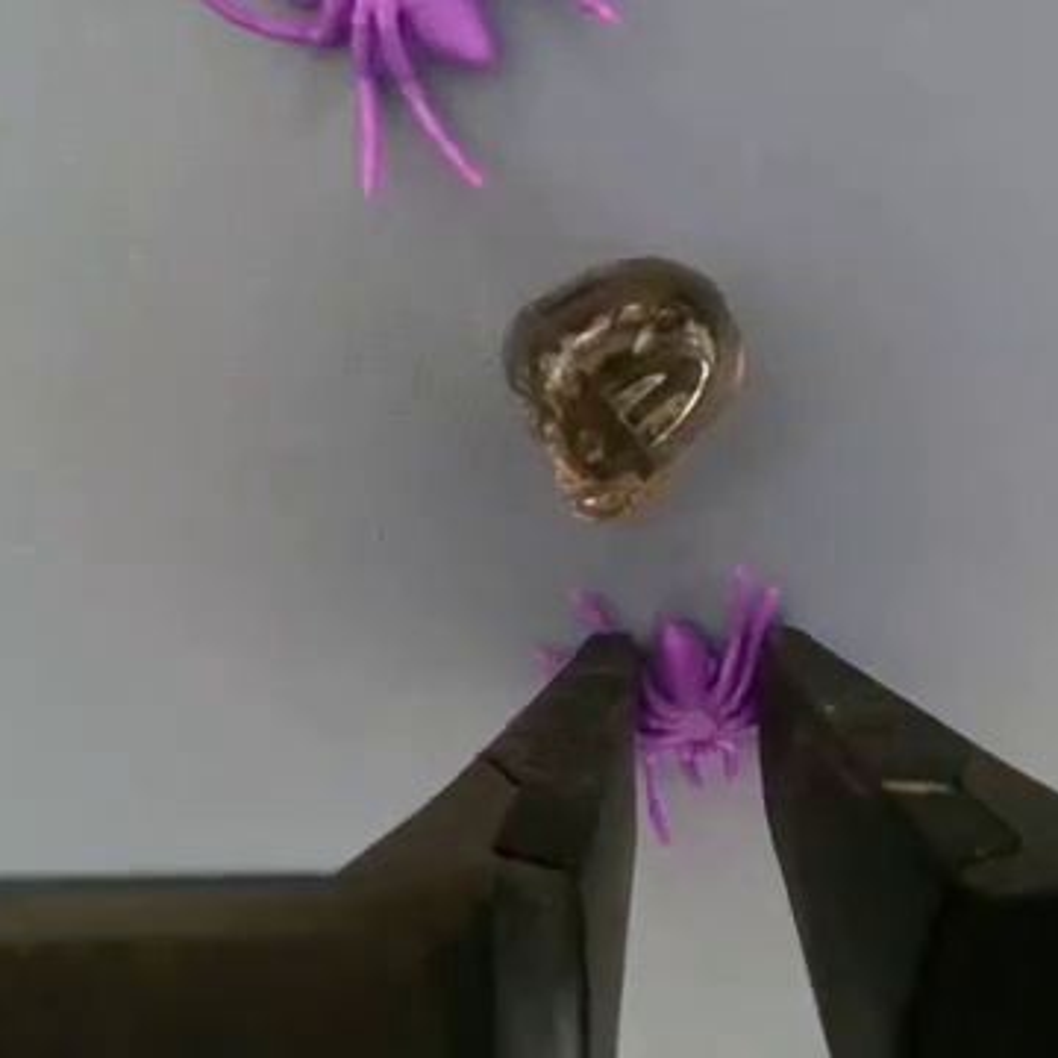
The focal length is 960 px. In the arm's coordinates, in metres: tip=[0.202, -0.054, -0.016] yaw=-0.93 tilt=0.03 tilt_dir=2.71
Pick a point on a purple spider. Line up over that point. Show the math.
Purple spider: pixel (689, 653)
Where the gripper would land: (684, 692)
Gap right in the picture ≈ 0.000 m
Gap up in the picture ≈ 0.009 m
Picture right, in the arm's axes = (cos(yaw), sin(yaw)) = (cos(-0.93), sin(-0.93)) = (0.598, -0.802)
Picture up, in the arm's axes = (-sin(yaw), cos(yaw)) = (0.802, 0.598)
Move = gap right * picture right + gap up * picture up = 0.000 * (0.598, -0.802) + 0.009 * (0.802, 0.598) = (0.007, 0.005) m
Target = tip + move = (0.202, -0.054) + (0.007, 0.005) = (0.209, -0.049) m
Distance to move = sqrt(0.007^2 + 0.005^2) = 0.009 m
Lined up before moving (within 0.02 m)? 0.009 < 0.02, so yes
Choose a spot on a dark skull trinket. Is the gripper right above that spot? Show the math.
Dark skull trinket: pixel (627, 377)
Where the gripper would land: (684, 692)
Gap right in the picture ≈ -0.007 m
Gap up in the picture ≈ 0.039 m
Picture right, in the arm's axes = (cos(yaw), sin(yaw)) = (cos(-0.93), sin(-0.93)) = (0.598, -0.802)
Picture up, in the arm's axes = (-sin(yaw), cos(yaw)) = (0.802, 0.598)
Move = gap right * picture right + gap up * picture up = -0.007 * (0.598, -0.802) + 0.039 * (0.802, 0.598) = (0.027, 0.029) m
Target = tip + move = (0.202, -0.054) + (0.027, 0.029) = (0.229, -0.025) m
Distance to move = sqrt(0.027^2 + 0.029^2) = 0.040 m
Lined up (within 0.02 m)? 0.040 >= 0.02, so no
